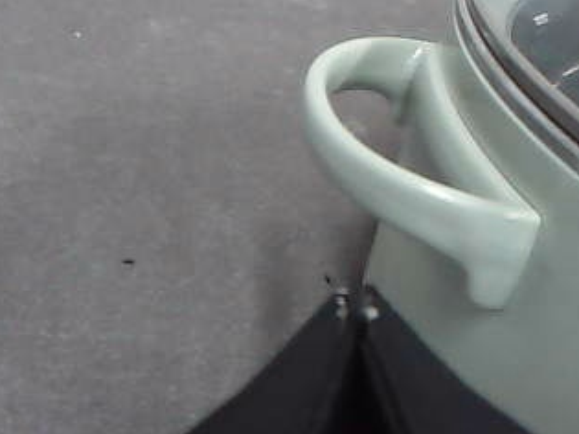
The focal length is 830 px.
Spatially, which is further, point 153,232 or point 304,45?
point 304,45

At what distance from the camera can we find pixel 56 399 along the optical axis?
10.39 inches

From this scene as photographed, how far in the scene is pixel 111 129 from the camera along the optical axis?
1.236ft

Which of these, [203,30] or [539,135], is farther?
[203,30]

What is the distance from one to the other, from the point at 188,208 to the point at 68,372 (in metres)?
0.09

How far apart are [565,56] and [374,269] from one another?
92mm

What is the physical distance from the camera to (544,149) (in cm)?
15.8

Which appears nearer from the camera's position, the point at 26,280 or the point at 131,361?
the point at 131,361

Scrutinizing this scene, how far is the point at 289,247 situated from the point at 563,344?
17.0 cm

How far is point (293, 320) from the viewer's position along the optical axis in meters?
0.30

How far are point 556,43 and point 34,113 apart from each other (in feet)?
0.76

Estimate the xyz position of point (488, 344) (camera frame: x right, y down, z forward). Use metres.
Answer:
(0.045, 0.029, 0.187)

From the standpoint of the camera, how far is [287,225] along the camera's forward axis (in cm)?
34.0

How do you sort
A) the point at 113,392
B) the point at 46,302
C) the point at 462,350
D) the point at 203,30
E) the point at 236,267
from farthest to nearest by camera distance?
the point at 203,30 → the point at 236,267 → the point at 46,302 → the point at 113,392 → the point at 462,350

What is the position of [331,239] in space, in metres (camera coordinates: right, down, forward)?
(0.017, 0.009, 0.336)

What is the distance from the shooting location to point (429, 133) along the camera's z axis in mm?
189

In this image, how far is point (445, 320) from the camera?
199mm

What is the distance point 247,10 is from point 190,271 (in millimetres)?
232

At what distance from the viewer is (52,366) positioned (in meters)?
0.27

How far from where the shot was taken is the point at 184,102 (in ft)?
1.32

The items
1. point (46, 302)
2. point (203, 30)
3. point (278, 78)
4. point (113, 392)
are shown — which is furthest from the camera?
point (203, 30)

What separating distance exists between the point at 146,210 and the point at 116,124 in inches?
2.45

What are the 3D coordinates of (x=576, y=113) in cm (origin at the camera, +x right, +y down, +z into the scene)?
(5.3, -1.9, 15.1)
